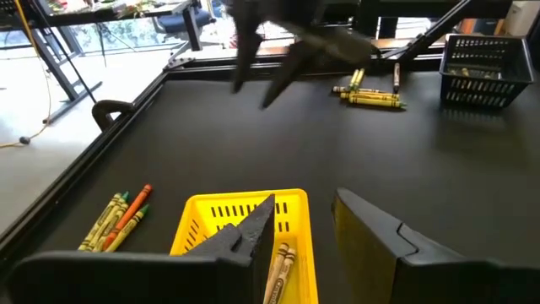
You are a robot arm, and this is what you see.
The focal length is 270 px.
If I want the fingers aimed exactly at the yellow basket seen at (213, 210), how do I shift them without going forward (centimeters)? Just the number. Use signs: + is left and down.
(6.9, 8.7)
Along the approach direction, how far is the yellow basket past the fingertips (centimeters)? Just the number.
13.5
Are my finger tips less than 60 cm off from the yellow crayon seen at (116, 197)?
yes
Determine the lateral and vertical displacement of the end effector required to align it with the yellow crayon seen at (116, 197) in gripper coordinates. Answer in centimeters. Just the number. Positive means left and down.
(20.8, 11.2)
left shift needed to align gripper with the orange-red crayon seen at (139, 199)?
yes
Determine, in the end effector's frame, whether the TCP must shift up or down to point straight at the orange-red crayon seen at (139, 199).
down
